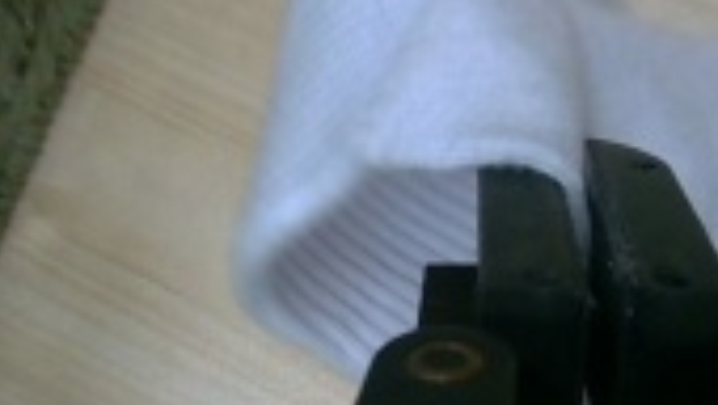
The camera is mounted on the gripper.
depth of the point at column 534, row 394
Roughly is fine.
8 centimetres
Please report the distance between the lens and the point at column 149, row 90. Roughly is fine.
18 centimetres
Figure out whether the point at column 171, row 56 or the point at column 449, row 331 is nearer the camera.
The point at column 449, row 331
If I'm looking through this camera, how far away is the point at column 462, row 310? Roughly is fine.
9 centimetres
For this image, determine the depth of the point at column 120, row 23. Roughly is fine.
18 centimetres
